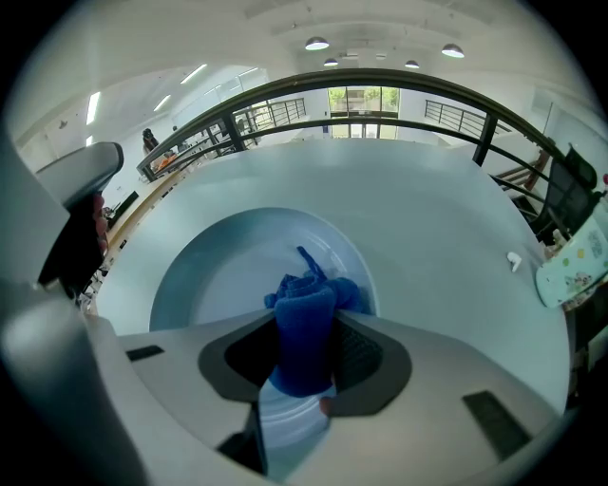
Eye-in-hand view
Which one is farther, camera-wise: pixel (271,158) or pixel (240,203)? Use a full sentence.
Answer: Between pixel (271,158) and pixel (240,203), the more distant from the lens is pixel (271,158).
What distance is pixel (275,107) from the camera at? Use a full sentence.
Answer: In this image, the depth of pixel (275,107) is roughly 382.4 centimetres.
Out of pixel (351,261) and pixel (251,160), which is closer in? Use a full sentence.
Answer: In this photo, of pixel (351,261) and pixel (251,160), the one closer to the camera is pixel (351,261).
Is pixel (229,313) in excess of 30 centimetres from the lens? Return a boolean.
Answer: False
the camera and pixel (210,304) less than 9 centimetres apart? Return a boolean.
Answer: False
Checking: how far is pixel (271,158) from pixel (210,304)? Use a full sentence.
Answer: Measured point to point, pixel (271,158) and pixel (210,304) are 43.0 centimetres apart.
